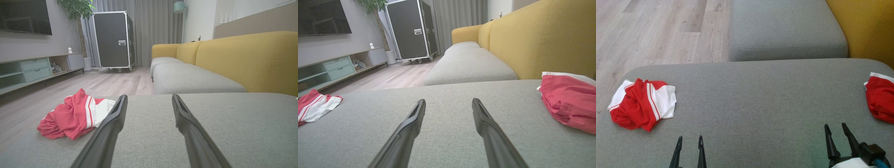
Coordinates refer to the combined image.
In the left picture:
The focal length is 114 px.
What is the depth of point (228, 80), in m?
0.802
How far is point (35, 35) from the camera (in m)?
1.853
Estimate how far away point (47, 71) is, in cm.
175.7
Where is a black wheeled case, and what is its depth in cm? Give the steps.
Position in the image: (113, 39)
Opposite edges: (111, 11), (115, 68)
Apparent span = sqrt((115 - 111)^2 + (68 - 11)^2) = 57 px
True span: about 116.9 cm
Distance from the camera = focal length * true span / apparent span = 114 * 116.9 / 57 = 233.8 cm
